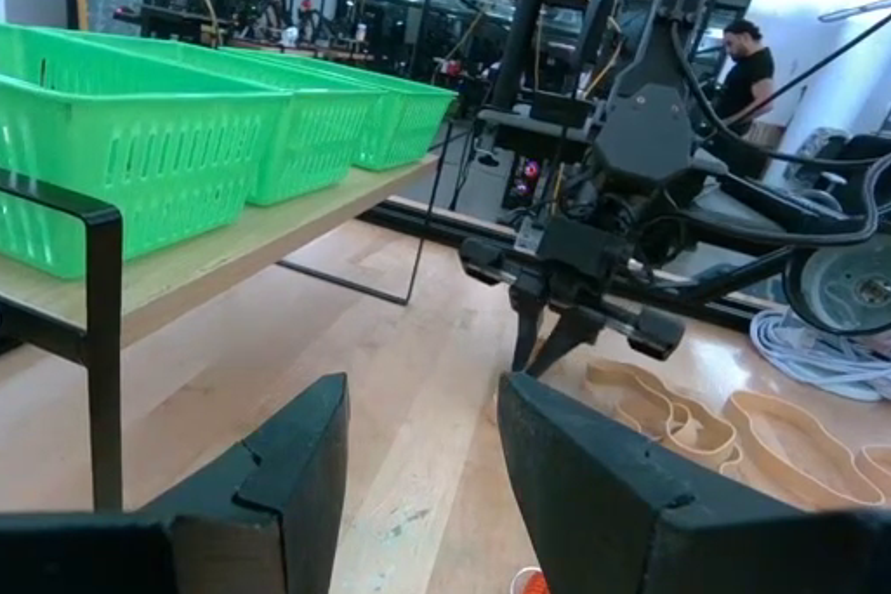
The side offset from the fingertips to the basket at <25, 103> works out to 0.097 metres left.
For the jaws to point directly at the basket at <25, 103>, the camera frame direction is up.
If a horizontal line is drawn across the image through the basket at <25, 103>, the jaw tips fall below it.
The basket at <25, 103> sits 0.137 metres from the camera.
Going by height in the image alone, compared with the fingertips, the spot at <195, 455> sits lower.
